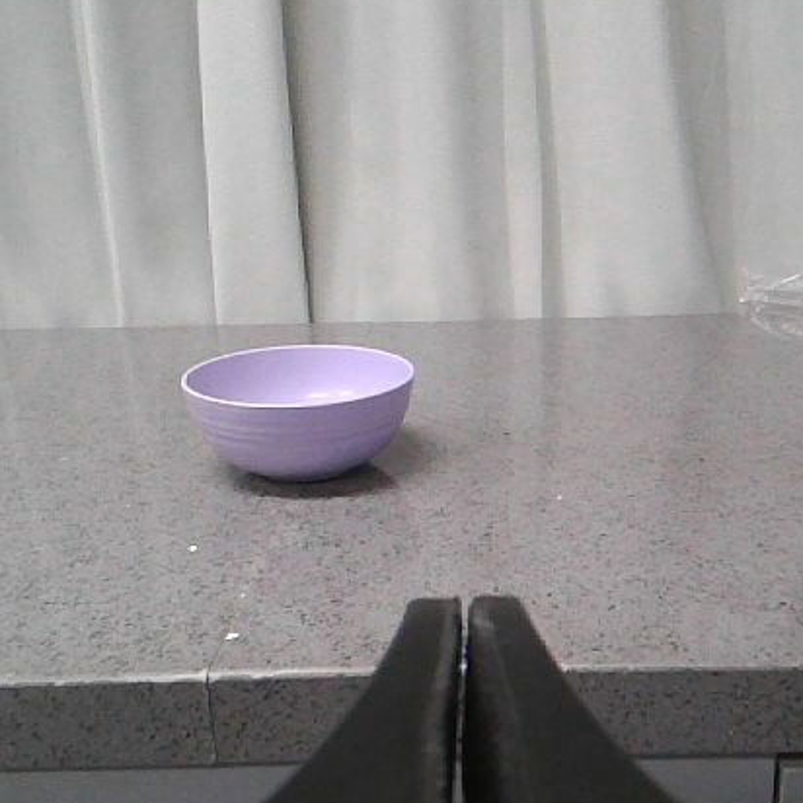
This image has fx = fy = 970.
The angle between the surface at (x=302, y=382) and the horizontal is 64°.
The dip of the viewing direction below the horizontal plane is 17°.
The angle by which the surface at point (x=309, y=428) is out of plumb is 16°.
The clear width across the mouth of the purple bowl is 12.7 centimetres.
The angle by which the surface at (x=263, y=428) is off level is 76°.
